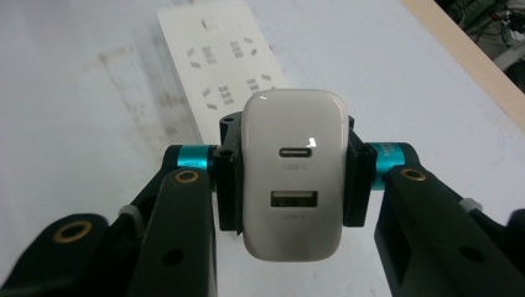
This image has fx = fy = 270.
**Question:** Before I pick it up, is the white charger wider than 2cm? Return a boolean.
**Answer:** true

**Question:** Quick one: the white power strip or the white charger, which is farther out from the camera?
**Answer:** white power strip

**Question:** What's your best estimate of how long the white charger is in cm? Digits only.
**Answer:** 6.1

